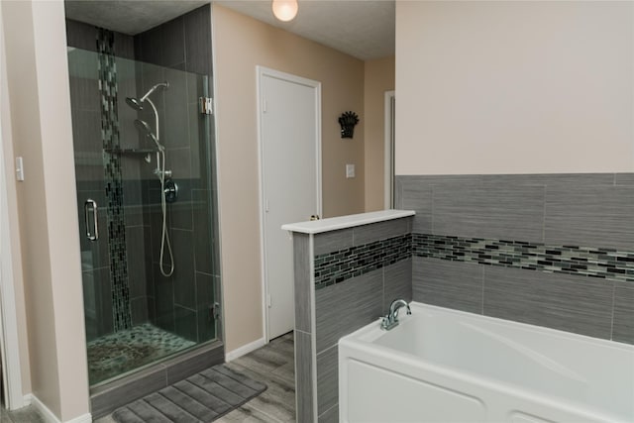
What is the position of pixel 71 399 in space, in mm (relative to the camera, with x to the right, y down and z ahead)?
(-1261, 968, 2047)

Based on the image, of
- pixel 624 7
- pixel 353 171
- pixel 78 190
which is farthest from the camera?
pixel 353 171

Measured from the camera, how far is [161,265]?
2.91m

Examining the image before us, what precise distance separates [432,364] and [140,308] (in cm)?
214

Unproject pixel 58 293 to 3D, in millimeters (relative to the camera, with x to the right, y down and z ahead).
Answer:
(-1292, 412, 1992)

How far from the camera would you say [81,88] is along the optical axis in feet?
7.44

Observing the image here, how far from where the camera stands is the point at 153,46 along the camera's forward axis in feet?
10.2

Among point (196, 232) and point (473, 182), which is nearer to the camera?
point (473, 182)

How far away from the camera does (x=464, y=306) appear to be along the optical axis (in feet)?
7.80

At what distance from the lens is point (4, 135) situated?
2.18 m

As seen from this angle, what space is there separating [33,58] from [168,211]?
1.17 meters

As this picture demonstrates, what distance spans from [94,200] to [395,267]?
1864mm

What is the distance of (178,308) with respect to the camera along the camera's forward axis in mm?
2877

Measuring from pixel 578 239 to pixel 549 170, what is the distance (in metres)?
0.37

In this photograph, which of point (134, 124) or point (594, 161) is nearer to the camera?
point (594, 161)

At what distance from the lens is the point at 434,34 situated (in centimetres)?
237

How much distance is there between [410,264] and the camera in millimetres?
2547

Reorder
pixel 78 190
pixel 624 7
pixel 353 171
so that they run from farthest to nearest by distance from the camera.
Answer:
pixel 353 171 > pixel 78 190 > pixel 624 7

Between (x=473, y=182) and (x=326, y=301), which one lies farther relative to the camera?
(x=473, y=182)

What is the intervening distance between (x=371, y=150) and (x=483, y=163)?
1.93 meters

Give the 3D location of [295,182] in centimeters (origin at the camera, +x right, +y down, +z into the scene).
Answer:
(-18, -24, 334)

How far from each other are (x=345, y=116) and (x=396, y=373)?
263cm

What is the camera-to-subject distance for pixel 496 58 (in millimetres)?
2176
